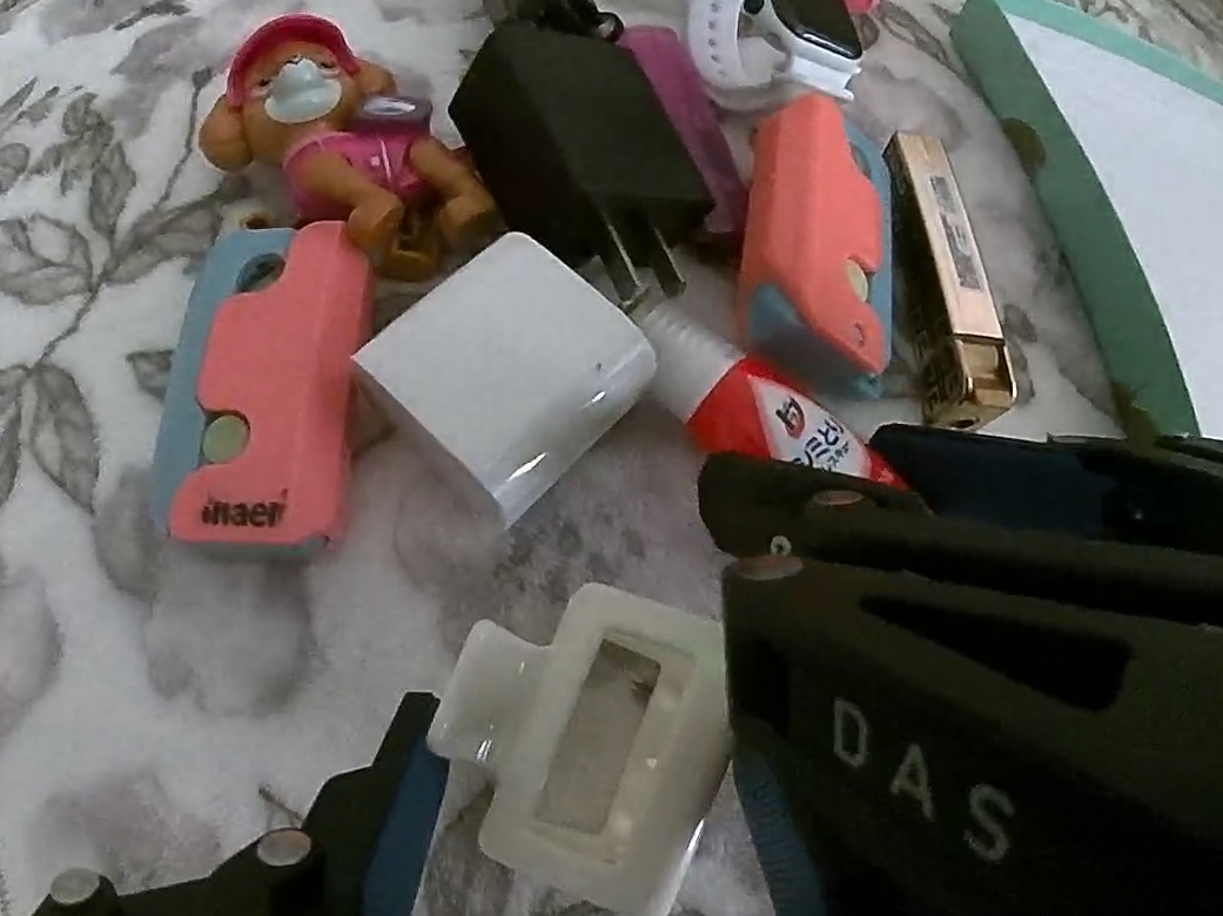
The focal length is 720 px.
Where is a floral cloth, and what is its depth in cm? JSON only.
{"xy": [68, 725], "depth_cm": 12.7}
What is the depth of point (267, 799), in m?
0.129
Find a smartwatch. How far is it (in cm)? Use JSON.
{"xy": [766, 20], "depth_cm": 13.7}
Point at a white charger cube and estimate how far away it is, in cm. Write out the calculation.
Position in the image: (512, 364)
Edges: (431, 291), (587, 449)
Size in the image = √((587 - 431)² + (449 - 291)²) = 222 px
Real size ≈ 4.2 cm
Distance from the camera = focal length × real size / size in the image = 720 × 4.2 / 222 = 13.6 cm
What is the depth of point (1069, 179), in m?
0.162
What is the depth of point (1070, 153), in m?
0.158
